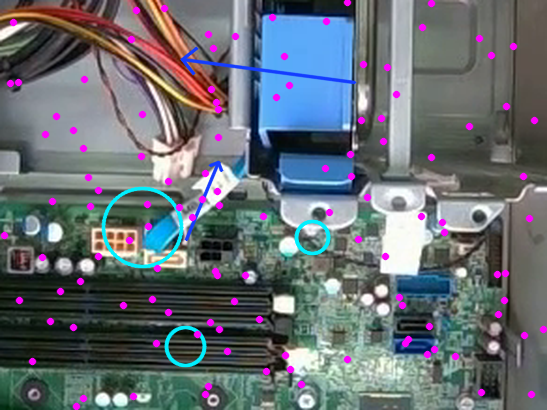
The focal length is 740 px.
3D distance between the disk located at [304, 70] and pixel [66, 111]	186 millimeters
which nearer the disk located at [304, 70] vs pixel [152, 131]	the disk located at [304, 70]
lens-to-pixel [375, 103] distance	176 millimeters
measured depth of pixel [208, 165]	322 millimeters
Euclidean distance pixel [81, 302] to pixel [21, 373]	43 millimeters
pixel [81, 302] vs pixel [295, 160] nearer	pixel [295, 160]
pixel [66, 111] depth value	326 millimeters
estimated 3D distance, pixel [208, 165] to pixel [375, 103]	155 millimeters
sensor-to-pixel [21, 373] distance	328 millimeters
